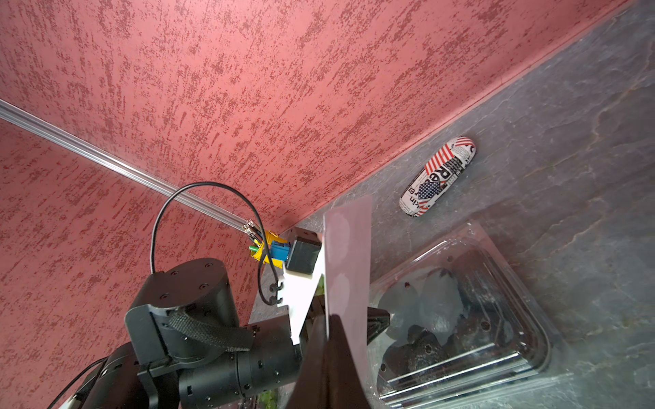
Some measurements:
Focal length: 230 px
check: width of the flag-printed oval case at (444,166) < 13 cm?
yes

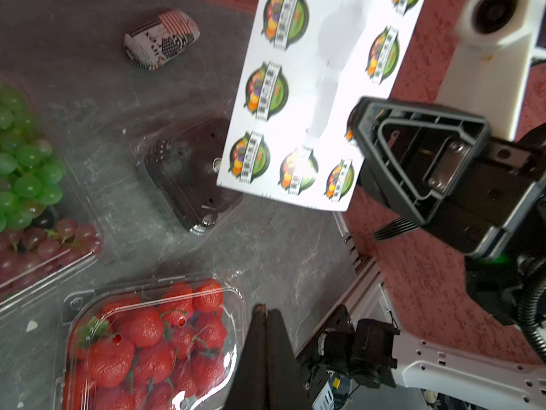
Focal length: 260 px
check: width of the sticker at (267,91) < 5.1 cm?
yes

